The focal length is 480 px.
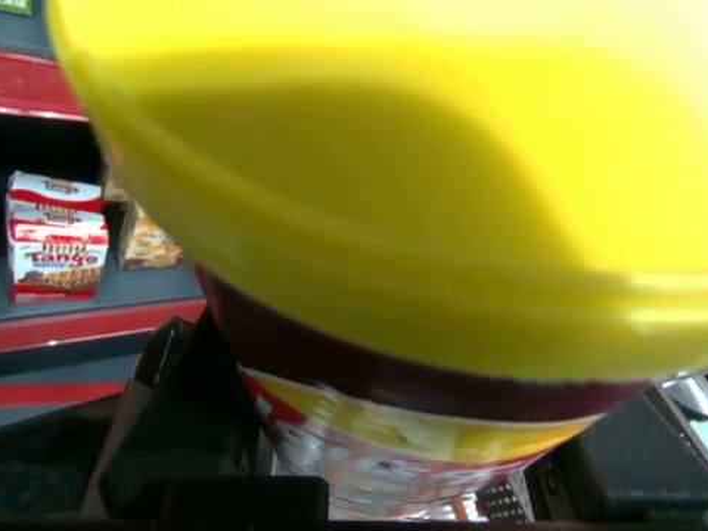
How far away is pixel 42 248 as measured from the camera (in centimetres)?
52.5

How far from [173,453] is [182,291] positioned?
67.7cm

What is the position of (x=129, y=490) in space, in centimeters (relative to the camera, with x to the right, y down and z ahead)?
(-3.3, 3.3, 7.0)

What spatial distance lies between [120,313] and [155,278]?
0.069 meters

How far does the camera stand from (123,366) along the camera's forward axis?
0.947 m

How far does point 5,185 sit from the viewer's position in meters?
0.557

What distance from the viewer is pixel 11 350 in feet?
1.922

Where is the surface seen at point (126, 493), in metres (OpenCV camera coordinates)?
(-0.033, 0.033, 0.070)

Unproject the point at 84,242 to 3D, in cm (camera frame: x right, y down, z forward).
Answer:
(-30.8, -2.6, 54.5)

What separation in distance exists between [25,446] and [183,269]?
437 millimetres

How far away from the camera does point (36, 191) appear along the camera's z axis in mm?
536

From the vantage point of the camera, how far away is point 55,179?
0.597 metres

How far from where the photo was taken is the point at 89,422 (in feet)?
1.094

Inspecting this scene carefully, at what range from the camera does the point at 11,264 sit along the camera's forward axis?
0.531 m

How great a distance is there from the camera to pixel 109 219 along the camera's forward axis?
656mm
